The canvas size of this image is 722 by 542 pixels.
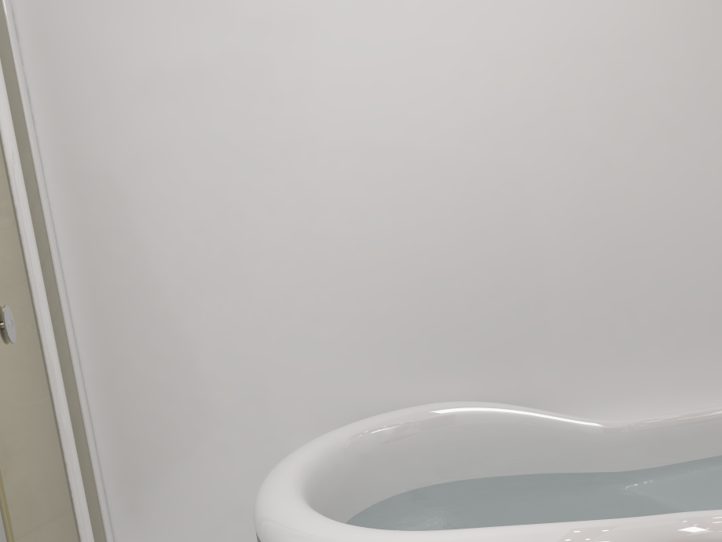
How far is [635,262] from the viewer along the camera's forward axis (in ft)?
7.18

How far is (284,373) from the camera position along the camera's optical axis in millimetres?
2296

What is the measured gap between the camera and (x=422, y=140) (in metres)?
2.20

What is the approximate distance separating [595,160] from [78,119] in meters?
1.65

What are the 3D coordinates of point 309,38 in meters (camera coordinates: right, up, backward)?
(-0.16, 0.73, -2.19)

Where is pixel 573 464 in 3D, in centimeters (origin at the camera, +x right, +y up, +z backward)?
(62, -56, -202)

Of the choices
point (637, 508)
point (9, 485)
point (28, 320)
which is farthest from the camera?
point (28, 320)

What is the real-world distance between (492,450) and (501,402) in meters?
0.20

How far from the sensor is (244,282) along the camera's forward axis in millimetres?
2277

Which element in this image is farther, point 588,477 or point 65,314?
point 65,314

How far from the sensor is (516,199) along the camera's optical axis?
2195 mm

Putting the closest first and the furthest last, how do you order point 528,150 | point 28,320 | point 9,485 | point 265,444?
1. point 9,485
2. point 28,320
3. point 528,150
4. point 265,444

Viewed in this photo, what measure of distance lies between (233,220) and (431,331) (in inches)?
28.9

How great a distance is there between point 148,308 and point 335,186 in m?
0.74

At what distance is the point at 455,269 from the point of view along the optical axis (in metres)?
2.23

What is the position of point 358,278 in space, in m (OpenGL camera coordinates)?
(-0.01, -0.03, -2.25)

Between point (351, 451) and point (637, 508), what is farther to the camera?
point (351, 451)

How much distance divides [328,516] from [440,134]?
1183 millimetres

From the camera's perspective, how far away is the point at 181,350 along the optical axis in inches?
91.0

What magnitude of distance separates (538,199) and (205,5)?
122 cm

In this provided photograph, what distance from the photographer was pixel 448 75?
7.13 feet

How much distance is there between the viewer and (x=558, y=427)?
2039 mm

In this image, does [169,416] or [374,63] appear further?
[169,416]
